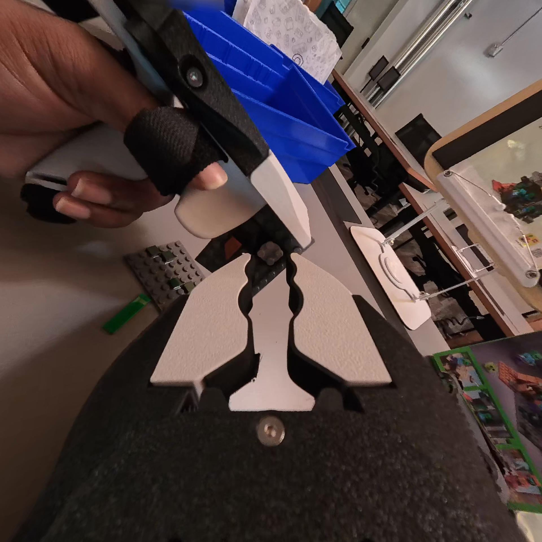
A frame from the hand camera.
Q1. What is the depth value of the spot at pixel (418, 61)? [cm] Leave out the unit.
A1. 383.3

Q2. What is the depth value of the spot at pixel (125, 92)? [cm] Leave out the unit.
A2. 8.4

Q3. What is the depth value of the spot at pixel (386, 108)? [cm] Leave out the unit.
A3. 423.6

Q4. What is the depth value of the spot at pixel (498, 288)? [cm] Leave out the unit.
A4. 153.3

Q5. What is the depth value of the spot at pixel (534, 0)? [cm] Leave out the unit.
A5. 293.9

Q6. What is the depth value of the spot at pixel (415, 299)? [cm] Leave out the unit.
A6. 46.3

